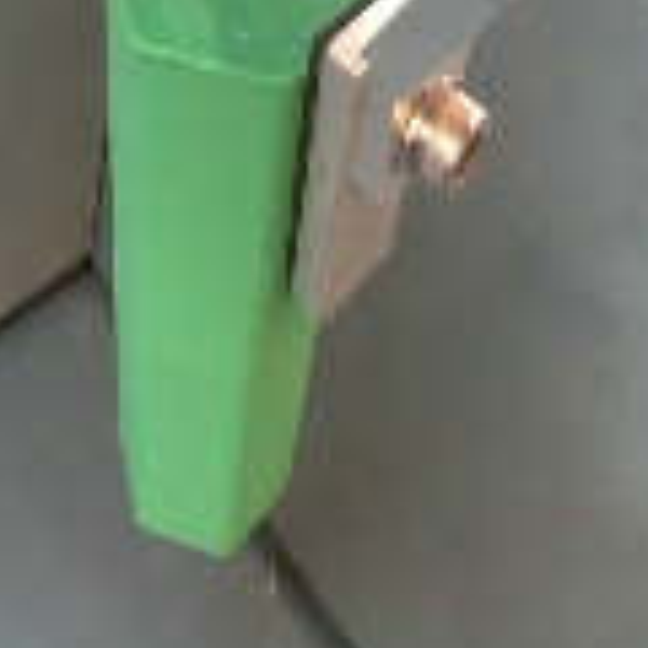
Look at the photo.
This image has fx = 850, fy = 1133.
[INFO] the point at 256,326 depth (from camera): 148mm
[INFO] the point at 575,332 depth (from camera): 278mm
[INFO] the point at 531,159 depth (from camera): 289mm
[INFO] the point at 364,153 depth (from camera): 121mm
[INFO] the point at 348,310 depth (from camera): 309mm
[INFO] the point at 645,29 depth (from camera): 279mm
